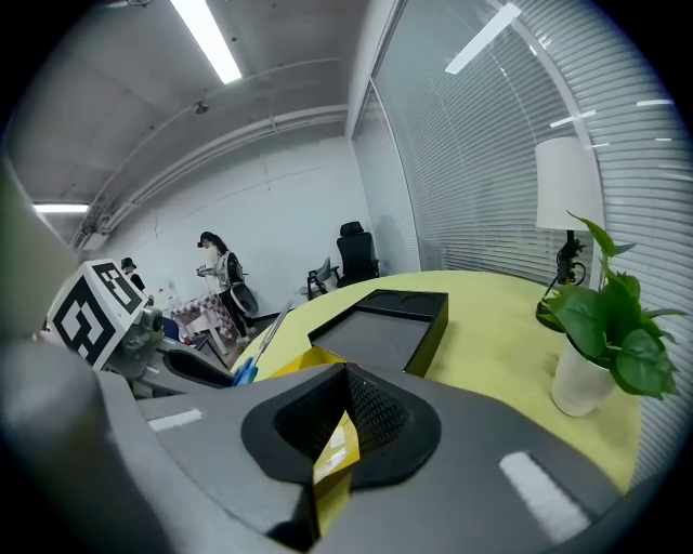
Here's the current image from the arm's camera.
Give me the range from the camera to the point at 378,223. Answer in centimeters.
202 cm.
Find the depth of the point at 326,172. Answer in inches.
89 in.
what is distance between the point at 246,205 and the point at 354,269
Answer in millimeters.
2021 mm.
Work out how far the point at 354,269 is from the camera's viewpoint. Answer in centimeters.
241 cm.
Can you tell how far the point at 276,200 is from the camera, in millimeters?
2293 mm.
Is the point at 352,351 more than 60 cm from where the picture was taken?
Nope.
